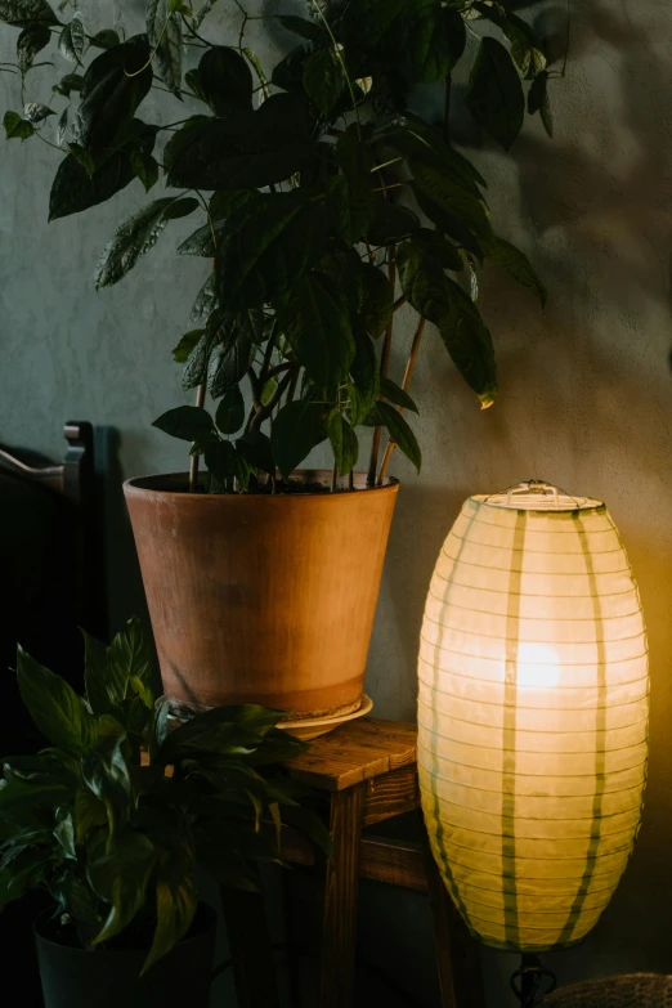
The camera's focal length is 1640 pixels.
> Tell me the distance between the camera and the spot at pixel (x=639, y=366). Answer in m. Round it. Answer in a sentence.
The z-distance from the camera to the spot at pixel (x=639, y=366) is 1.9 metres.
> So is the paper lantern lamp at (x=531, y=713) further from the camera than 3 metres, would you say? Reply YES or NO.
NO
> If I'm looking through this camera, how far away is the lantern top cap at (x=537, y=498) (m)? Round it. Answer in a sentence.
Looking through the camera, the lantern top cap at (x=537, y=498) is about 1.8 metres away.
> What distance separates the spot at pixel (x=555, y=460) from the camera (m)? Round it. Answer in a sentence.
The estimated depth of the spot at pixel (x=555, y=460) from the camera is 1.9 metres.
